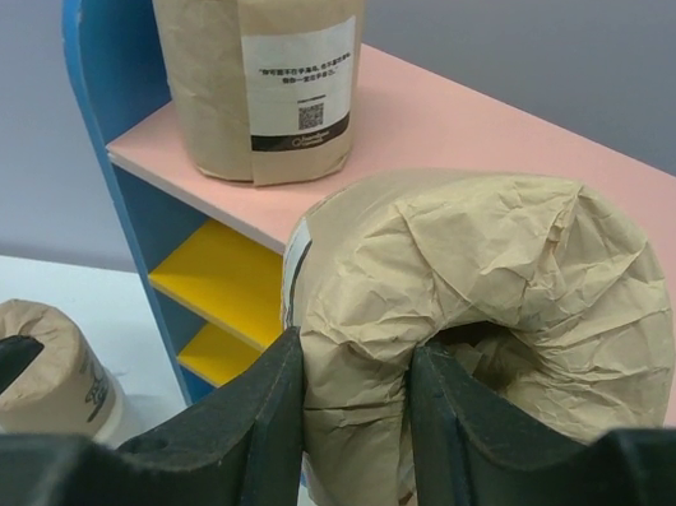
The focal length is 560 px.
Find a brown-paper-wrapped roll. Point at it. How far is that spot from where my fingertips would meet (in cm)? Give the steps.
Where the fingertips would meet: at (357, 336), depth ≈ 14.9 cm
Brown-paper-wrapped roll: at (258, 19), depth ≈ 24.1 cm
Ahead = object depth - fingertip depth = 24.1 - 14.9 = 9.2 cm
Right of the fingertips ≈ -4.5 cm
Down from the fingertips ≈ -12.7 cm
Distance = √(ahead² + right² + down²) = √(9.2² + (-4.5)² + (-12.7)²) = 16.3 cm
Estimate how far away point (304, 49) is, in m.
0.259
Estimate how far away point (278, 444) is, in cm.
8.3
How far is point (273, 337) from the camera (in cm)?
41.1
